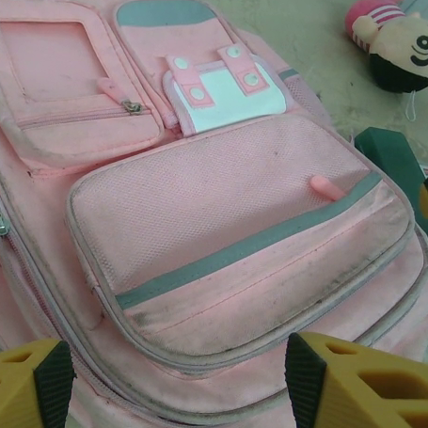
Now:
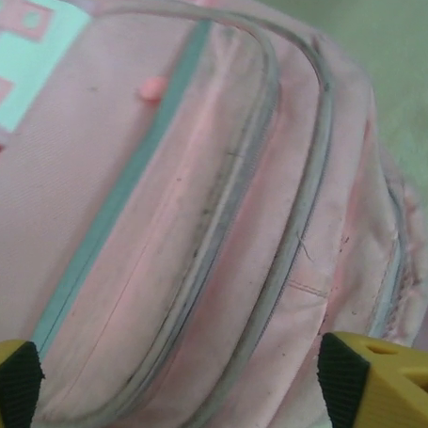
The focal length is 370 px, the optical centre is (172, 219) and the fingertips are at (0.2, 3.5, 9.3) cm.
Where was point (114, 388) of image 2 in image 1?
[210, 348]
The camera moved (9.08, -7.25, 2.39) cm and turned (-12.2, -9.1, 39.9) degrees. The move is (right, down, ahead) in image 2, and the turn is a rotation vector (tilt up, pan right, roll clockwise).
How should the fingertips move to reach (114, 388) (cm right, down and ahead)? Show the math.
In image 1: (210, 348)
Lens distortion: small
With the camera's turn undone = (210, 348) rotated by (12.2, 9.1, -39.9) degrees = (313, 201)
Disparity in x = 313 - 114 = 199 px
Pixels from centre = 313 - 172 = 141 px
Depth = (focal length · move right - pixels from centre · move ahead) / disparity = (370 · 9.08 - 141 · 2.39) / 199 = (3359.6 - 336.99) / 199 = 3022.61 / 199 = 15.2 cm
Right of the camera = (x - centre x) · depth / focal length = (114 - 172) · 15.2 / 370 = -2.4 cm
Down from the camera = (y - centre y) · depth / focal length = (388 - 219) · 15.2 / 370 = 6.9 cm
Offset = (right, down, depth) - fingertips = (-2.4, 6.9, 15.2) - (0.2, 3.5, 9.3) = (-2.6, 3.4, 5.9) cm
Between the fingers? no
